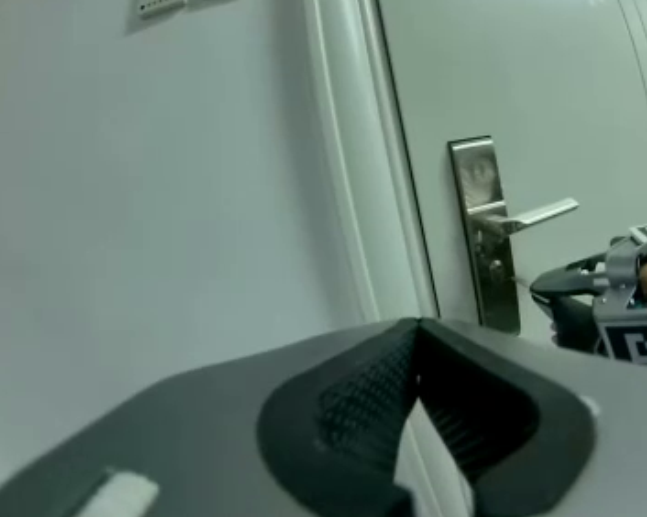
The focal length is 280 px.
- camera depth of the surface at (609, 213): 31.1 centimetres
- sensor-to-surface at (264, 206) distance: 36.9 centimetres
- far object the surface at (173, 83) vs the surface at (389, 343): the surface at (173, 83)
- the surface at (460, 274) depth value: 36.3 centimetres
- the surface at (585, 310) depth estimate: 20.8 centimetres
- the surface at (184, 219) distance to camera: 38.6 centimetres
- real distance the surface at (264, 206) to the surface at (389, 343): 30.6 centimetres
